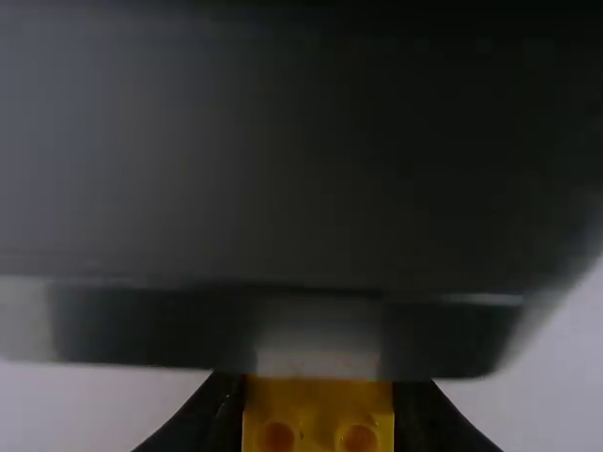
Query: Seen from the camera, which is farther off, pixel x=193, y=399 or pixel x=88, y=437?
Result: pixel x=88, y=437
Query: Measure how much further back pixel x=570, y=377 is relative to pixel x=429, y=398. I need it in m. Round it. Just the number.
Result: 0.06
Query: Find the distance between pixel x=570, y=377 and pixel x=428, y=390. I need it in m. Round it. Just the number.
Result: 0.10
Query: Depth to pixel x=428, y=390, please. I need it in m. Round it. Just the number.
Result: 0.07
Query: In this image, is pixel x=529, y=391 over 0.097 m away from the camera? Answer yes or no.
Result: Yes
